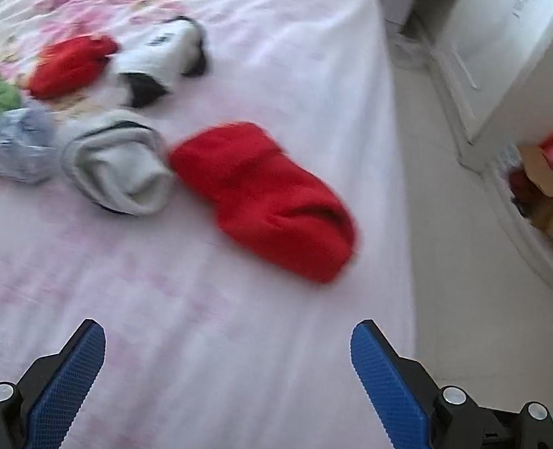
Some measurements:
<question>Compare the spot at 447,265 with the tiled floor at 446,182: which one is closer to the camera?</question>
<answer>the spot at 447,265</answer>
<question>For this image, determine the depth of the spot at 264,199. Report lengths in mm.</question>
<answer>197 mm</answer>
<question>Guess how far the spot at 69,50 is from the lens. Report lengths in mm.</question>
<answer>245 mm</answer>
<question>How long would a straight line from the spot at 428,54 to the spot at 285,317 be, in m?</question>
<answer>1.635 m</answer>
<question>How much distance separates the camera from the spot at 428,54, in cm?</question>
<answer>136.4 cm</answer>
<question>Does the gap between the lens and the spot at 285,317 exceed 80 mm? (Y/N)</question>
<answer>Y</answer>
